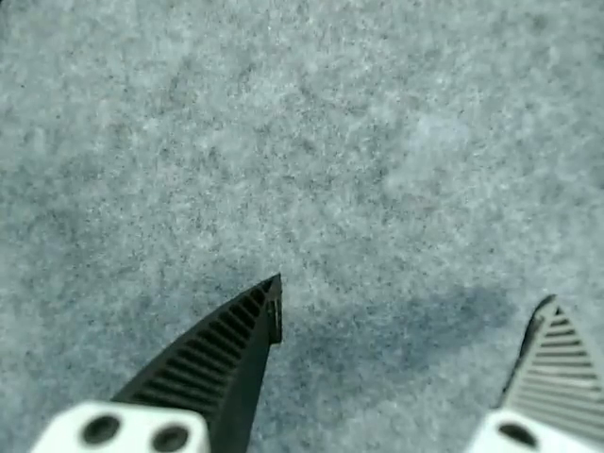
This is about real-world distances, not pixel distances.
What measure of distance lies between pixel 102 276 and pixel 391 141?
0.340 ft

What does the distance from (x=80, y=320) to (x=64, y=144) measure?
0.060 m

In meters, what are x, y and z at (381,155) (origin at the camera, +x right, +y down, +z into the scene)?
(0.024, -0.022, 0.129)

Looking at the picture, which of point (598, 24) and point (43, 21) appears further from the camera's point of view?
point (43, 21)

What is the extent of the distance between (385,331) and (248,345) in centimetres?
4.6

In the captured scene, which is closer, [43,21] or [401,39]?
[401,39]

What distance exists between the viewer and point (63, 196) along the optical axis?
0.480 ft

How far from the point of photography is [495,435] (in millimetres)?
69

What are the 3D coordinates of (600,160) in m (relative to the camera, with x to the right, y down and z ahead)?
(0.084, -0.019, 0.120)

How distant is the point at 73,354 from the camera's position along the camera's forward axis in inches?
5.63

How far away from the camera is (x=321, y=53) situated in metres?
0.133

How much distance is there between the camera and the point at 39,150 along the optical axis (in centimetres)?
14.8

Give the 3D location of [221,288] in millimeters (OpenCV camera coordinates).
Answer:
(-26, 20, 136)

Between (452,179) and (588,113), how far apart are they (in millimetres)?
41

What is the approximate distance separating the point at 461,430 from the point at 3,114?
0.183 metres

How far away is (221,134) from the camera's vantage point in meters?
0.138

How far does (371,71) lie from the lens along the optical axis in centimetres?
13.1

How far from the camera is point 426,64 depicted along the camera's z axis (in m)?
0.128

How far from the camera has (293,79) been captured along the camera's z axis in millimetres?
135

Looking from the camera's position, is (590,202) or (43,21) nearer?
(590,202)

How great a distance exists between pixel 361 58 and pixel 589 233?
8.3 centimetres
